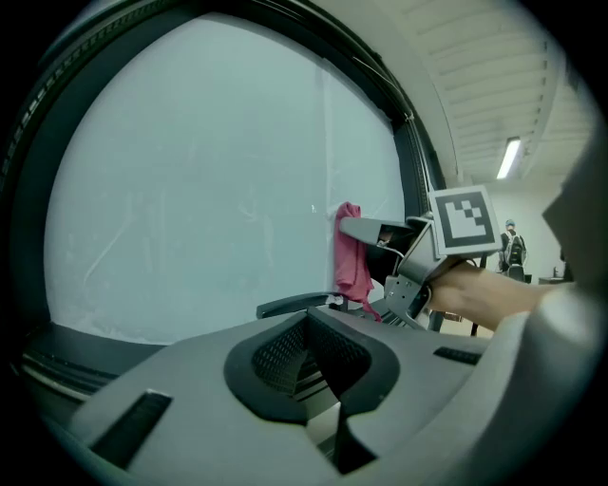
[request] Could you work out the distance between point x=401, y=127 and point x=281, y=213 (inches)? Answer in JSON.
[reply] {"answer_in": 27.5}
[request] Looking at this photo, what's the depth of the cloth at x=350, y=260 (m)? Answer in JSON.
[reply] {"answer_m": 0.208}
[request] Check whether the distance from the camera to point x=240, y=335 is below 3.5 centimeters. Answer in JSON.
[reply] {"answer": false}
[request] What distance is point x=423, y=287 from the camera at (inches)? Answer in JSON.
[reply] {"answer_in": 5.0}
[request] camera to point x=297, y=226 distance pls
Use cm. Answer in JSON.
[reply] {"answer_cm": 20.6}
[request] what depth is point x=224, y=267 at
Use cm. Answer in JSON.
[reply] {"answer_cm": 14.7}
